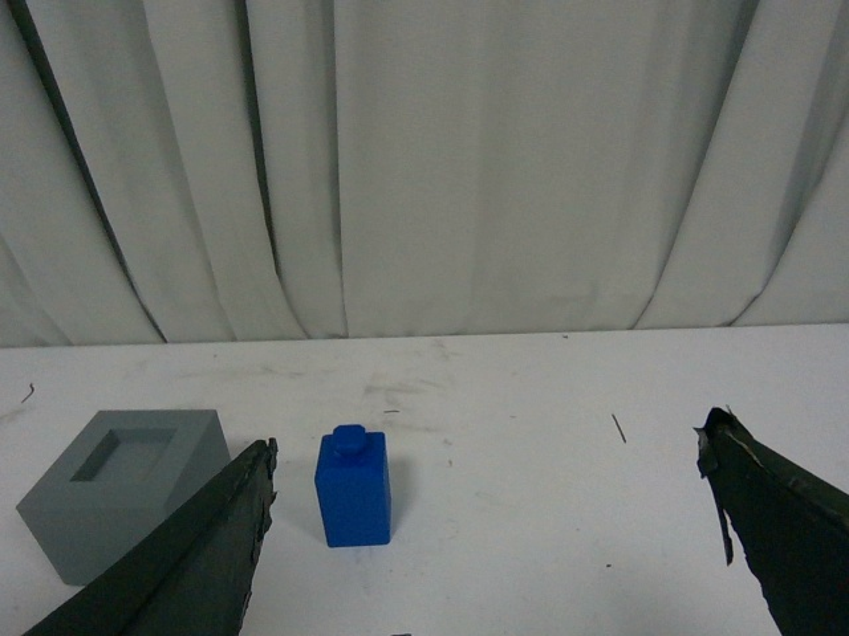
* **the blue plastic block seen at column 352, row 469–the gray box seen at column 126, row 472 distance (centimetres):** 15.6
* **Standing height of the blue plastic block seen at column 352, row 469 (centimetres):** 8.8
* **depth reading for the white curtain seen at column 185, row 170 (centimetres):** 47.6
